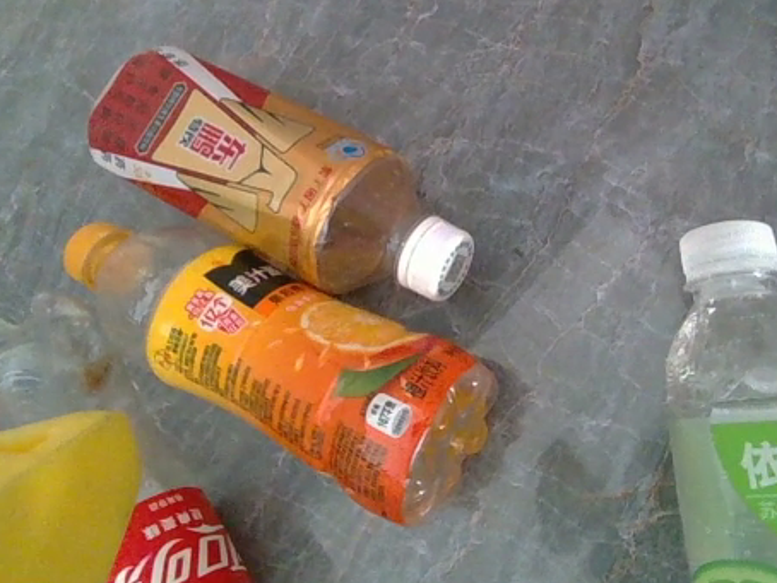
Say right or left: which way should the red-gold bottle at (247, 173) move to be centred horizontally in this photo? right
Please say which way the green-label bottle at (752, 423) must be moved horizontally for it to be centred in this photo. left
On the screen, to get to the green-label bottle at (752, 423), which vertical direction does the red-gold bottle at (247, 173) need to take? down
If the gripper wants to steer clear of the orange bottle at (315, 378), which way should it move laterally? right
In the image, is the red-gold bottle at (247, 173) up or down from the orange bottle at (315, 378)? up
